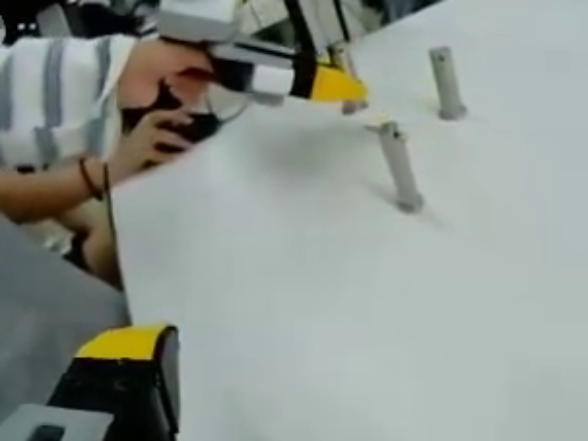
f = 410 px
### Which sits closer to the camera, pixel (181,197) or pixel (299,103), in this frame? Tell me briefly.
Measured from the camera, the closer of pixel (181,197) and pixel (299,103) is pixel (181,197).

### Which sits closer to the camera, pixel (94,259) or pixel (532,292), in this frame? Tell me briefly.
Measured from the camera, the closer of pixel (94,259) and pixel (532,292) is pixel (532,292).

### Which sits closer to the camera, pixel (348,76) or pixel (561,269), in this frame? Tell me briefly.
Measured from the camera, the closer of pixel (348,76) and pixel (561,269) is pixel (561,269).

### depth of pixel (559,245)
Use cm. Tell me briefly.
Along the camera's viewing axis, pixel (559,245) is 19.4 cm out.

